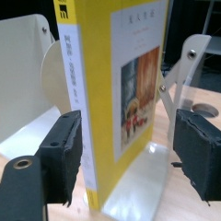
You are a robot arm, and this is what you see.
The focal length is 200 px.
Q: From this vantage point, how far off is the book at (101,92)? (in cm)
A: ~16.8 cm
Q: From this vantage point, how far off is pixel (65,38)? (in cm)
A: ~13.3 cm
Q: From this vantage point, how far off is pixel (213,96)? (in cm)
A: ~42.9 cm
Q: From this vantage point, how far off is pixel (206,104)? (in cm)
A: ~40.3 cm
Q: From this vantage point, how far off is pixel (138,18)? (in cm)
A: ~18.0 cm
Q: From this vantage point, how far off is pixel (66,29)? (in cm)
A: ~12.9 cm
